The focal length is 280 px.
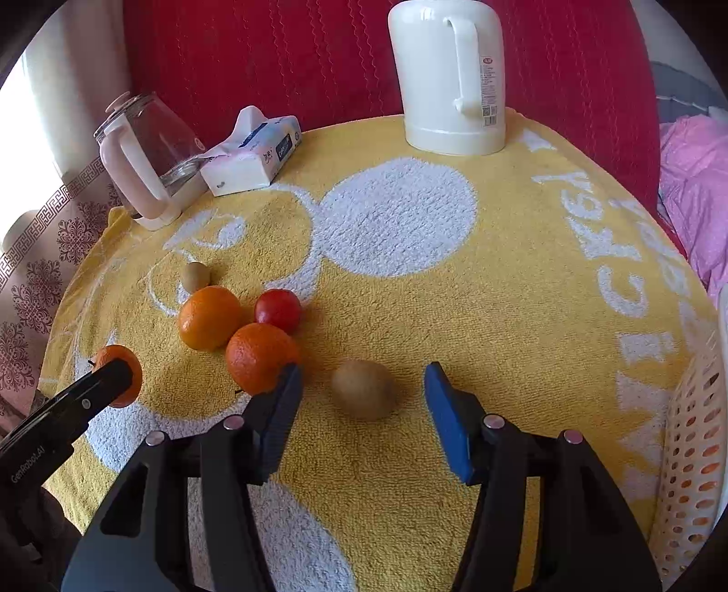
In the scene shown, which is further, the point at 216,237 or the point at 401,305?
the point at 216,237

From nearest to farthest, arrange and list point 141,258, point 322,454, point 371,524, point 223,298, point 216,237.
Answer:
point 371,524, point 322,454, point 223,298, point 216,237, point 141,258

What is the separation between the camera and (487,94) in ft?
0.664

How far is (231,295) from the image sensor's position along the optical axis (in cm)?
16.2

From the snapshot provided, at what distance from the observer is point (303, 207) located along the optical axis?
0.239 metres

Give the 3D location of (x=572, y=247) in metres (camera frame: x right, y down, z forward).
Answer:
(0.151, -0.037, 0.155)

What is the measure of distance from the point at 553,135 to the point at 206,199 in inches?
19.09

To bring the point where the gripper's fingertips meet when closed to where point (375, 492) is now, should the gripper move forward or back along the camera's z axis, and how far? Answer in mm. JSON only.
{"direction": "back", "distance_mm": 28}

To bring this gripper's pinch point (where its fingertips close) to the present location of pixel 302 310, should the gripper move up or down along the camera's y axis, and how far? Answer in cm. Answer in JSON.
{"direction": "up", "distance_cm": 2.9}

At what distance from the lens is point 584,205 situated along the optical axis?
0.177 m

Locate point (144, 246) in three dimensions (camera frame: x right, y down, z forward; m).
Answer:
(-0.289, -0.070, 0.288)

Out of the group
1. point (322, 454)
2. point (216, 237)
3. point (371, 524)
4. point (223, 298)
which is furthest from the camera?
point (216, 237)

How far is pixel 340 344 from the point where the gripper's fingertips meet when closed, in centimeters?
2.8

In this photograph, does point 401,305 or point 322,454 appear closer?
point 322,454

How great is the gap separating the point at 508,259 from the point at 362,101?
24.26 inches

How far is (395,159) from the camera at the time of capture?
269 mm

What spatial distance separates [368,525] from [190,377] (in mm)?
140

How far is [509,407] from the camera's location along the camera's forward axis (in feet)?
0.363

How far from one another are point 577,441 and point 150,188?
0.399 m

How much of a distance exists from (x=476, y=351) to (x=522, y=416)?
41 mm

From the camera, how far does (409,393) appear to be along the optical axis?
0.127 m

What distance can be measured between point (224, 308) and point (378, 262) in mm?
101

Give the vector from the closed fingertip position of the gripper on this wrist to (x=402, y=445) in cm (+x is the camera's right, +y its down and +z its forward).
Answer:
(1.8, 2.9, -1.7)

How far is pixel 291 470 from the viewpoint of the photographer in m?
0.113

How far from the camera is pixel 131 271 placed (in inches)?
9.96

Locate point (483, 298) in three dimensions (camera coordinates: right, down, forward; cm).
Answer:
(7.1, 0.0, 14.9)

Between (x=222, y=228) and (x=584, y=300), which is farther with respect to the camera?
(x=222, y=228)
